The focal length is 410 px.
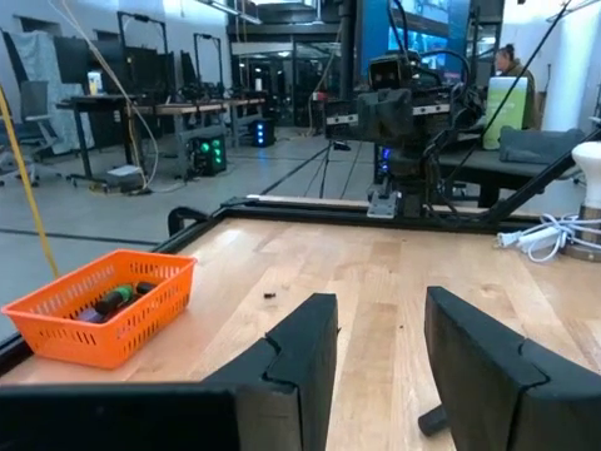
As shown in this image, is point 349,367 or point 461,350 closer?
point 461,350

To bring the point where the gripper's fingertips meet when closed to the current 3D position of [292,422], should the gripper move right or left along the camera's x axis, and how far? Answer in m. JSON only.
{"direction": "left", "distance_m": 0.022}

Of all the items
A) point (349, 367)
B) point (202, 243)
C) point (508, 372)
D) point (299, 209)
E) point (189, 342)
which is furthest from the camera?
point (299, 209)

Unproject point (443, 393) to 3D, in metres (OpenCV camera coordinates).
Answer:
(0.032, 0.038, 0.088)

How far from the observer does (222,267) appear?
1.966ft

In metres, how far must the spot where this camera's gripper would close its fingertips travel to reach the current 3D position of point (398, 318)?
0.37

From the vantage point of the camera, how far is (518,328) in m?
0.43

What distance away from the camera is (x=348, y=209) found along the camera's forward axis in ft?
2.67

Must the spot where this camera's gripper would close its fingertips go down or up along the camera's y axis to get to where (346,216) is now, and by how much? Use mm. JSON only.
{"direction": "up", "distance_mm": 38}

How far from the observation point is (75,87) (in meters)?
4.12

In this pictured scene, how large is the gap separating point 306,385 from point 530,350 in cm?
3.9

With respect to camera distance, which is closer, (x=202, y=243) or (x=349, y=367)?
(x=349, y=367)

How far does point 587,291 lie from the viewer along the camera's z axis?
0.50m

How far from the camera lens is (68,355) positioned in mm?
388

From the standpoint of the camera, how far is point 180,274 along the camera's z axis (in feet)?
1.51

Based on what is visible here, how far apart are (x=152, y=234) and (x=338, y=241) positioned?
2.33 meters

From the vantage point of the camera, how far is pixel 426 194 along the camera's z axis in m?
0.74

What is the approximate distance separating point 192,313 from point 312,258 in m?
0.21

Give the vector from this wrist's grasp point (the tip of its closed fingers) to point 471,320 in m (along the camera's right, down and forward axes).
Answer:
(0.014, -0.001, -0.028)

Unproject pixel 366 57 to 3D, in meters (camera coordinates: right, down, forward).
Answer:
(0.211, -0.537, 1.280)

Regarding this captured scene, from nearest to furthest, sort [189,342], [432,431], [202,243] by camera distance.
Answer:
[432,431] < [189,342] < [202,243]

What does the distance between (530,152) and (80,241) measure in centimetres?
260.0

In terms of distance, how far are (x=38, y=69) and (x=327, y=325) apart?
16.309 feet

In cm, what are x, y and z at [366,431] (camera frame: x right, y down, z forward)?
(5.1, 16.0, 30.7)

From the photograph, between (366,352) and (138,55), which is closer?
(366,352)

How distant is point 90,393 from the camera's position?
0.04 meters
